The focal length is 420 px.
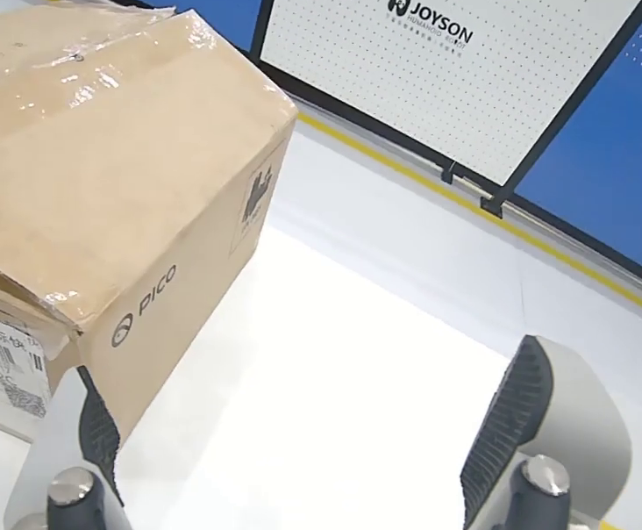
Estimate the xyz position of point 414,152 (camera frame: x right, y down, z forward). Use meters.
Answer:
(0.509, -0.611, 2.473)

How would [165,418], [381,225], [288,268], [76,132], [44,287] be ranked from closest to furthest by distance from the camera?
[44,287] < [76,132] < [165,418] < [288,268] < [381,225]

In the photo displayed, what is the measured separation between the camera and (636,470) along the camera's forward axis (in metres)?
1.383

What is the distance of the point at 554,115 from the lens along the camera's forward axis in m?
2.151

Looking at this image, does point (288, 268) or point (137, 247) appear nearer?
point (137, 247)

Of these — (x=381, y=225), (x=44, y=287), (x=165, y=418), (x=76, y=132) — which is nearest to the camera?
(x=44, y=287)

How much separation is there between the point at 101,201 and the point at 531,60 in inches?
91.70

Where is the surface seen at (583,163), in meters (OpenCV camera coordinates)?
(1.338, -0.510, 2.221)

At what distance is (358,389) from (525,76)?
219.1 centimetres

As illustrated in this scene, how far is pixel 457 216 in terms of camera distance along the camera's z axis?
2226mm

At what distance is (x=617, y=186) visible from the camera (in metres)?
2.221

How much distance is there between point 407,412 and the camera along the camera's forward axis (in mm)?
399

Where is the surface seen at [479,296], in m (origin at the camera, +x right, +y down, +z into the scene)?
(0.657, 0.145, 1.792)

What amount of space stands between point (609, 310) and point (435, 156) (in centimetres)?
121.7

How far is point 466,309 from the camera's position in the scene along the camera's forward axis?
66.24 inches

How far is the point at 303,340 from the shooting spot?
41.8cm

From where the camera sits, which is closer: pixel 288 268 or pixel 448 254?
pixel 288 268

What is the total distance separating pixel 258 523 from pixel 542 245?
8.038ft

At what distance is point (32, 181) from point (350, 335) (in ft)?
1.029

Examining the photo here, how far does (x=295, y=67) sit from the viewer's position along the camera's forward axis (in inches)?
93.25

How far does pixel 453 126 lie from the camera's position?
7.620 feet

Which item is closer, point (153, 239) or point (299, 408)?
point (153, 239)

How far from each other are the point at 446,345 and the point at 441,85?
2.049 m
